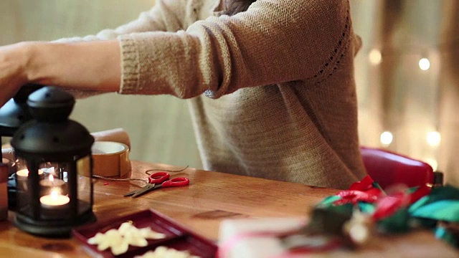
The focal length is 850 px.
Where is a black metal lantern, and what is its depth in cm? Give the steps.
Position in the image: (52, 167)
Edge pixels: (51, 87), (54, 236)
Size in pixels = sqrt((54 - 51)^2 + (236 - 87)^2) = 149 px
Real size ≈ 21.7 cm
Depth = focal length * real size / size in pixels = 850 * 21.7 / 149 = 123.8 cm
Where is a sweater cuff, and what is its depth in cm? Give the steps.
Position in the image: (129, 65)
Edge pixels: (128, 35), (130, 93)
Size in pixels = sqrt((130 - 128)^2 + (93 - 35)^2) = 58 px
Real size ≈ 8.9 cm
Depth = focal length * real size / size in pixels = 850 * 8.9 / 58 = 130.4 cm
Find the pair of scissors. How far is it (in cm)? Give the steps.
Position in the image: (158, 183)
Edge pixels: (124, 195), (188, 179)
Size in pixels = sqrt((188 - 124)^2 + (195 - 179)^2) = 66 px
Real size ≈ 11.5 cm
Depth = focal length * real size / size in pixels = 850 * 11.5 / 66 = 148.1 cm
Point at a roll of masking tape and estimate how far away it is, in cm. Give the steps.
Position in the image: (110, 158)
Edge pixels: (91, 150), (130, 165)
Size in pixels = sqrt((130 - 91)^2 + (165 - 150)^2) = 42 px
Real size ≈ 7.5 cm
Depth = focal length * real size / size in pixels = 850 * 7.5 / 42 = 151.8 cm
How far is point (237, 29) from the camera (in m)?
1.402
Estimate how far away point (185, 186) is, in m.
1.475
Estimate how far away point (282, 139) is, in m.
1.704
